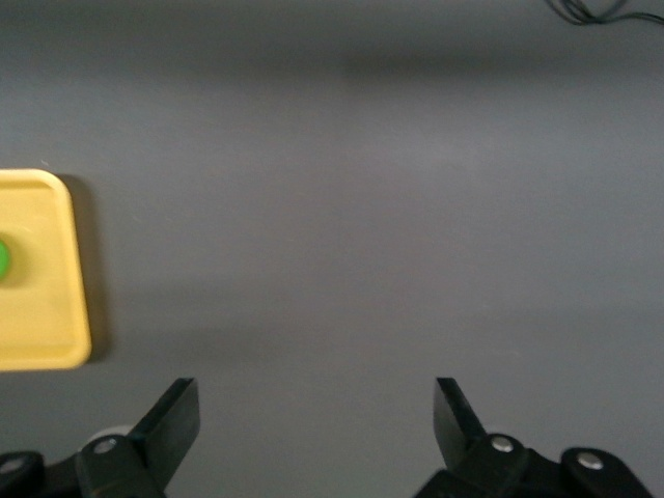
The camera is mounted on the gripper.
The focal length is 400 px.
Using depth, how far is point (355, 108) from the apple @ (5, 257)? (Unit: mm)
approx. 497 millimeters

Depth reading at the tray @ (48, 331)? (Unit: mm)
approx. 552 millimeters

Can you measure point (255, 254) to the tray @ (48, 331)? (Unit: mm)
approx. 309 millimeters

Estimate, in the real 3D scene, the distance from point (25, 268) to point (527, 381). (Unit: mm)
approx. 728 millimeters

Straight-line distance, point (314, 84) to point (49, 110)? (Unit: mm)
approx. 339 millimeters

